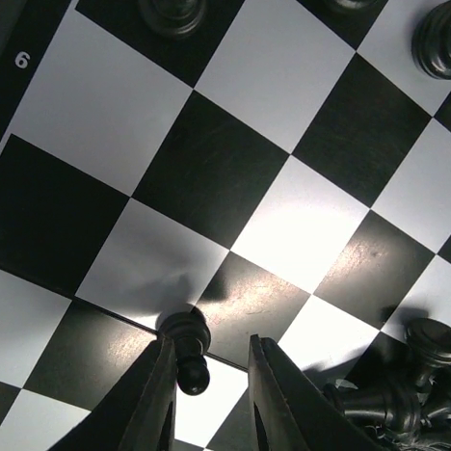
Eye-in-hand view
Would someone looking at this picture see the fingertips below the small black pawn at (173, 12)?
yes
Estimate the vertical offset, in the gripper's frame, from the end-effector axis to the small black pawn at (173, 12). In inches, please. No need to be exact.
3 inches up
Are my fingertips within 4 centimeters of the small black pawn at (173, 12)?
no
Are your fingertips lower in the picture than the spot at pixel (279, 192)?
yes
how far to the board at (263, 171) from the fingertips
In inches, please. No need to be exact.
approximately 2 inches
